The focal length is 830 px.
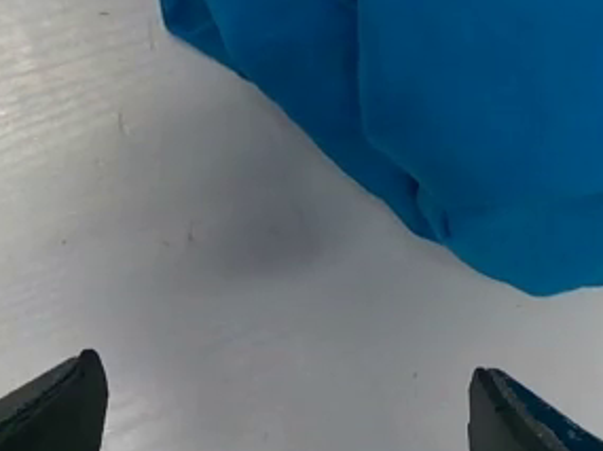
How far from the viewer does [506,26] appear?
7.63 inches

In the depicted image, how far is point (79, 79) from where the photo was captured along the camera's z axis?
24.8cm

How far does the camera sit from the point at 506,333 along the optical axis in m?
0.282

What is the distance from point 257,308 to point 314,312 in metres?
0.019

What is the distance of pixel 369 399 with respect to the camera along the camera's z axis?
275mm

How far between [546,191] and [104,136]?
131 millimetres

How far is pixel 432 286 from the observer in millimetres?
275

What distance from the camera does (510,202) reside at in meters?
0.195

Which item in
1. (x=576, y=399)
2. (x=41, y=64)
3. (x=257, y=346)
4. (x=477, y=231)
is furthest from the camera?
(x=576, y=399)

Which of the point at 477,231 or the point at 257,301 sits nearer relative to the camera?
the point at 477,231

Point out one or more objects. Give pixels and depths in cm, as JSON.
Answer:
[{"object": "crumpled bright-blue cotton t-shirt", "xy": [597, 5], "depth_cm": 19.8}]

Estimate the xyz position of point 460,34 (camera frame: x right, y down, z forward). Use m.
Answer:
(0.037, -0.044, 0.193)

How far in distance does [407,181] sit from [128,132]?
0.278 ft

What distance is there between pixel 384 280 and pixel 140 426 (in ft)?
0.301

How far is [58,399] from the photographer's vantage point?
12.2 centimetres

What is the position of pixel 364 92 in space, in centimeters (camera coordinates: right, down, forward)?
(1.5, -3.1, 19.6)

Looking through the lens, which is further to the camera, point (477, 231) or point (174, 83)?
point (174, 83)

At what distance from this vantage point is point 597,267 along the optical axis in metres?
0.223
